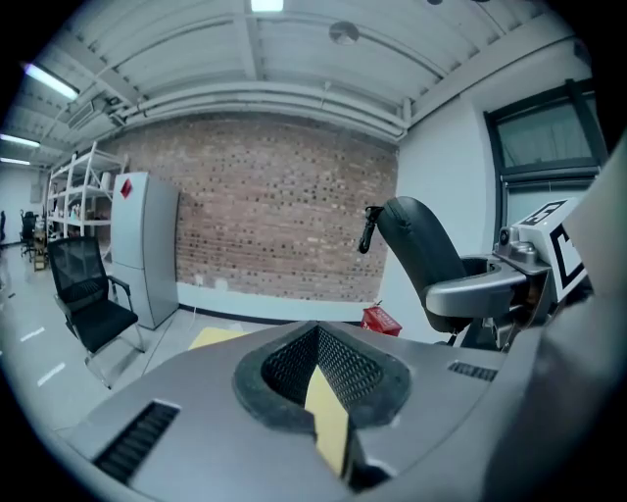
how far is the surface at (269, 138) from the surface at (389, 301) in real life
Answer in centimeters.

roughly 236.0 centimeters

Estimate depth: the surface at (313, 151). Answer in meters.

I'd say 1.489 meters.

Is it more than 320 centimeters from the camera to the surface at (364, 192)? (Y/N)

N

